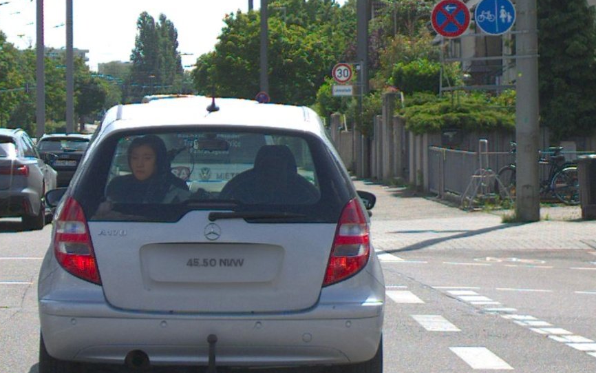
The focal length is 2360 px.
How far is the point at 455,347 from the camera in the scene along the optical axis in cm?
1561

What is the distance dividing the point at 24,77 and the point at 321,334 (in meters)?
46.4

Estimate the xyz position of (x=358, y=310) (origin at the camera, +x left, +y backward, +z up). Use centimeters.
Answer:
(-28, -1114, -58)

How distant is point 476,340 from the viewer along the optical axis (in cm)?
1609

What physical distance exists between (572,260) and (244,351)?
16350mm

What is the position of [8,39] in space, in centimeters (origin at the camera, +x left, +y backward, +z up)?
(695, -5636, 349)

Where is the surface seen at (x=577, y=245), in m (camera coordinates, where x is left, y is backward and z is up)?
(-3.45, -29.32, -0.73)

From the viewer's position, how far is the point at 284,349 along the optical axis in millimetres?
11065

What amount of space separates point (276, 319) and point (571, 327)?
673 centimetres

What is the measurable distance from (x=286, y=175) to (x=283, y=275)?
1.27 m

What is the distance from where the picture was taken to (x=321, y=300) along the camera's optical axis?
11.1m

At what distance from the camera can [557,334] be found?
54.9 feet

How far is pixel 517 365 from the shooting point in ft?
47.5

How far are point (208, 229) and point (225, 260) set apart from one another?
0.55 ft

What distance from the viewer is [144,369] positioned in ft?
37.7

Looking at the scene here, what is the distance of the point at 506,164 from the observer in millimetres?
41101

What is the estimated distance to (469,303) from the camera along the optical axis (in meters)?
20.1
